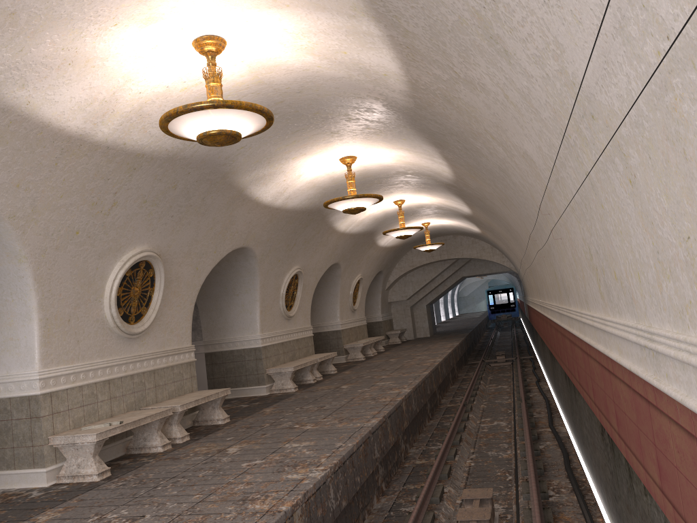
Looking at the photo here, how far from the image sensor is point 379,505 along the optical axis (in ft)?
25.2

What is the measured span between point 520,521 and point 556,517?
0.38m

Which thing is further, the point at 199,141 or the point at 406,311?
the point at 406,311

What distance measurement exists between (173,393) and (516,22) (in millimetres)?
7790

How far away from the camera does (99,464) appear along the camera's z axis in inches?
256

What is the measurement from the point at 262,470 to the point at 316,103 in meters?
4.22

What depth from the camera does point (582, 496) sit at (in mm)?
6934

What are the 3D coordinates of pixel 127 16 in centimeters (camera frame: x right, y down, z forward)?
(-175, -195, 479)

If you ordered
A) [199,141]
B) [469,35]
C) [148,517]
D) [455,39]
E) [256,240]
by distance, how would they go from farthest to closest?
1. [256,240]
2. [199,141]
3. [148,517]
4. [455,39]
5. [469,35]

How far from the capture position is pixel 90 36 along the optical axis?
4887mm

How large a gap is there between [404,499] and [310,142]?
16.8ft

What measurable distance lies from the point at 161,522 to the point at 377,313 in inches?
764

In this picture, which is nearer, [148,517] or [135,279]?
[148,517]

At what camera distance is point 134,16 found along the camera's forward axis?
4822 millimetres

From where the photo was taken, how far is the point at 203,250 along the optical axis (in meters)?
9.61

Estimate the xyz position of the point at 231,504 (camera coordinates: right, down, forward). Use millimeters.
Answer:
(-969, 2002, 4979)

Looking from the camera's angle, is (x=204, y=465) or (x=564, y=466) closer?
(x=204, y=465)

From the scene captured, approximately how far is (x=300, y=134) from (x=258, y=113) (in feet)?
10.9

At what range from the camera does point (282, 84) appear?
6614 mm

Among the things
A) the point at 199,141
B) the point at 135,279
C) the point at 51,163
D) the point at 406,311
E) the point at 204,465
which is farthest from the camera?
the point at 406,311

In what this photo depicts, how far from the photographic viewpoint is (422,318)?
26.5m

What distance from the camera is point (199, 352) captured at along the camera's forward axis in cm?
1264

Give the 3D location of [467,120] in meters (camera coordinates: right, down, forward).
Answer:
(1.11, -1.32, 5.64)
